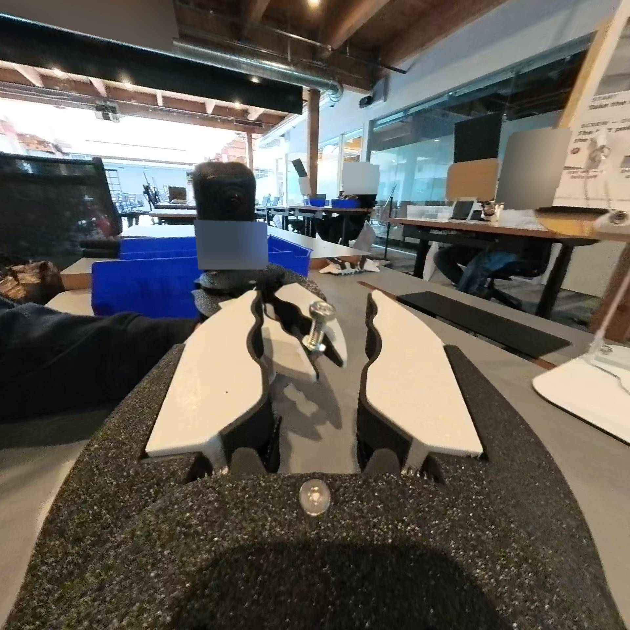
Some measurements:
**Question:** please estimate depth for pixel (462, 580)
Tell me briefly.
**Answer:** Estimated at 3.9 centimetres.

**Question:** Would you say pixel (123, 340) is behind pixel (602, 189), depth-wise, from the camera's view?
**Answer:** No

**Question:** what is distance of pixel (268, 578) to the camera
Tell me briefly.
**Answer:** 3.9 centimetres or so.

